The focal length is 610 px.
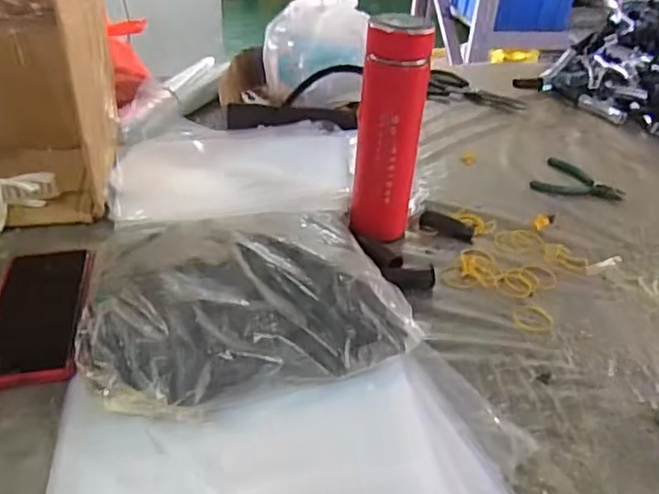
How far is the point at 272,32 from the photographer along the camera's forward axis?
843 mm

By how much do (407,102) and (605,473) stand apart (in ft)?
1.20

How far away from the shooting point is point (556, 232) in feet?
2.31

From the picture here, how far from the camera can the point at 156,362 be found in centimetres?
44.6

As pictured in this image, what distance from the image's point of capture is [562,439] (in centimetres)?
47.0

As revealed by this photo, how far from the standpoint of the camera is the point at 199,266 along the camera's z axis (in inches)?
20.15

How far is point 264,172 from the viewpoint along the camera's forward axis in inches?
28.92

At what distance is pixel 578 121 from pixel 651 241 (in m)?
0.35

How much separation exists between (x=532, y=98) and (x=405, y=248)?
552 millimetres

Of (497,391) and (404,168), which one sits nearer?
(497,391)

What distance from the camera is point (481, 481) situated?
43.2 centimetres

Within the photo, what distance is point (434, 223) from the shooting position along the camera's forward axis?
70.7 centimetres

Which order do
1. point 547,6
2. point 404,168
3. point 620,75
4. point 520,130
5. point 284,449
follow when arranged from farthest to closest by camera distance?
point 547,6
point 620,75
point 520,130
point 404,168
point 284,449

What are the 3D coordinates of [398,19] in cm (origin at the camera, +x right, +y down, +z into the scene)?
(6.5, -21.5, 57.1)

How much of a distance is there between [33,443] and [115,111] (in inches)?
18.26

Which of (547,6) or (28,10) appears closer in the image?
(28,10)

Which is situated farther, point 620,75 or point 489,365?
point 620,75

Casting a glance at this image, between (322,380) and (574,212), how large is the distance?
1.457 ft

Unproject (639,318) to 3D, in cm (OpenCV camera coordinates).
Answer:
(31.0, 7.2, 59.7)

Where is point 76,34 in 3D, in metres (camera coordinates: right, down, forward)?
(-0.243, -0.204, 0.587)

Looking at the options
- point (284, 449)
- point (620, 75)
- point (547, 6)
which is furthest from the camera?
point (547, 6)

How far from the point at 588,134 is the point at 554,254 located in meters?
0.38

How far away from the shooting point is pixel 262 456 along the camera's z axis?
435 millimetres
